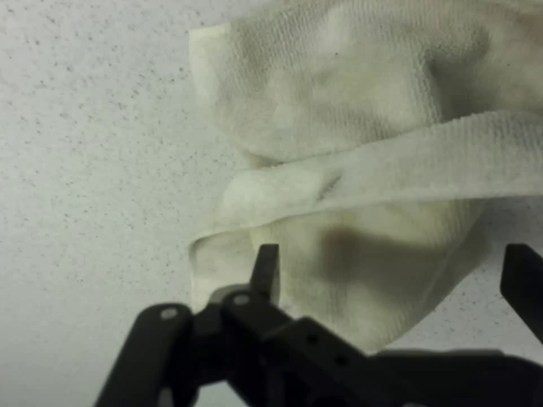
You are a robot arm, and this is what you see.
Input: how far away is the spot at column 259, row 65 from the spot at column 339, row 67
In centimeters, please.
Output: 3.7
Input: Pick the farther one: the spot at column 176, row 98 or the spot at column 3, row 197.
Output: spot at column 3, row 197
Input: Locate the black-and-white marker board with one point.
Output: no black-and-white marker board in this image
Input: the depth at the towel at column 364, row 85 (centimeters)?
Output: 17.9
